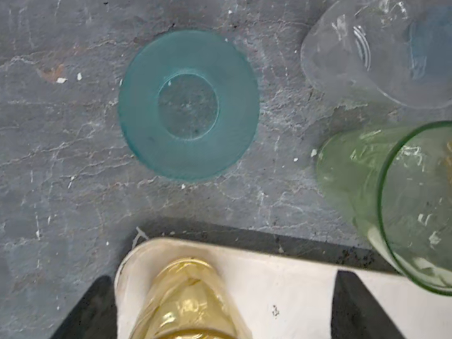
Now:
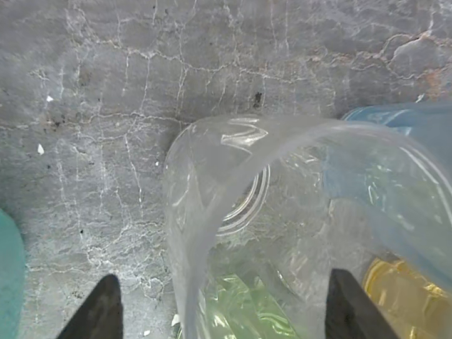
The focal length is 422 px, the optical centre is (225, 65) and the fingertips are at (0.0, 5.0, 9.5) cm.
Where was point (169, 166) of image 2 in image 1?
[302, 53]
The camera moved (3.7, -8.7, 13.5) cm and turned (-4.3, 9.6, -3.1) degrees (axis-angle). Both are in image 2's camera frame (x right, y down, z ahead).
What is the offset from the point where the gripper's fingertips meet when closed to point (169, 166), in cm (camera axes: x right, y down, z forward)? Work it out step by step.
In image 1: (302, 53)
Lens distortion: small
Corrected for the turn = (302, 53) rotated by (4.3, -9.6, 3.1) degrees = (232, 24)
Disparity in y = 24 - 166 = -142 px
Pixels from centre = 24 - 65 = -41 px
Depth = (focal length * move down - pixels from centre * move ahead) / disparity = (422 * (-8.7) - (-41) * 13.5) / (-142) = (-3671.4 - (-553.5)) / (-142) = -3117.9 / (-142) = 22.0 cm
Right of the camera ≈ -2.9 cm
Down from the camera ≈ 5.0 cm
From the fingertips = (right, down, depth) - fingertips = (-2.9, 5.0, 22.0) - (0.0, 5.0, 9.5) = (-2.9, 0.0, 12.5) cm
Between the fingers? no
